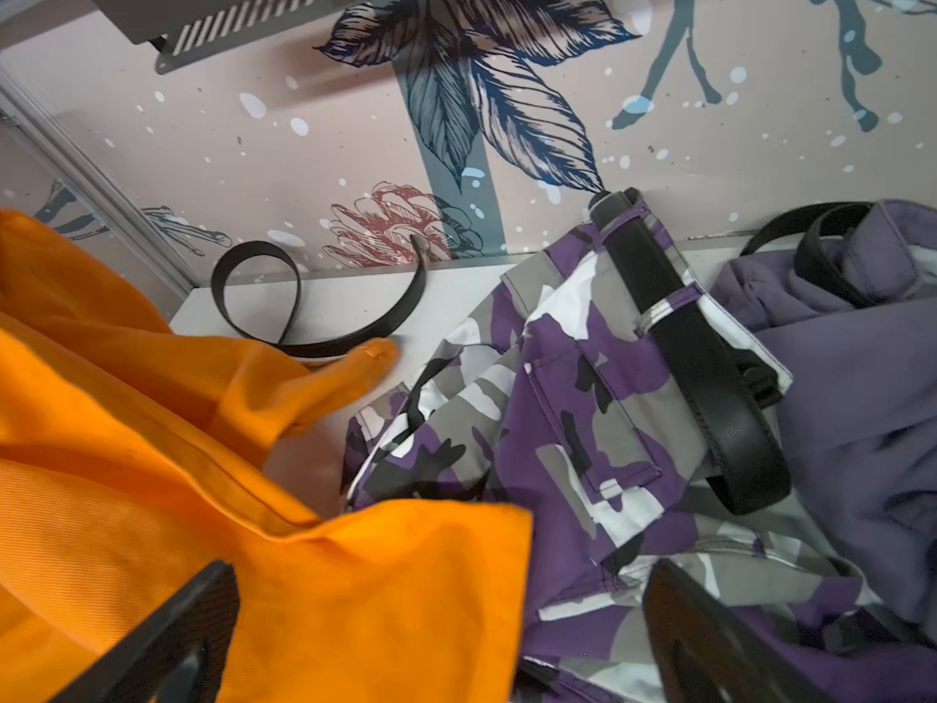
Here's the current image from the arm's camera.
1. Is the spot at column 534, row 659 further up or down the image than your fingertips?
down
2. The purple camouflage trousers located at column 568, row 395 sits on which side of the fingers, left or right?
right
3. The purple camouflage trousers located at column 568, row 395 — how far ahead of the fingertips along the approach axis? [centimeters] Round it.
25 centimeters
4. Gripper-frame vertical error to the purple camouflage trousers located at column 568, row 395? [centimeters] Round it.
down: 11 centimeters
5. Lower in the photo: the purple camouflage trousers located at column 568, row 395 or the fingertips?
the fingertips
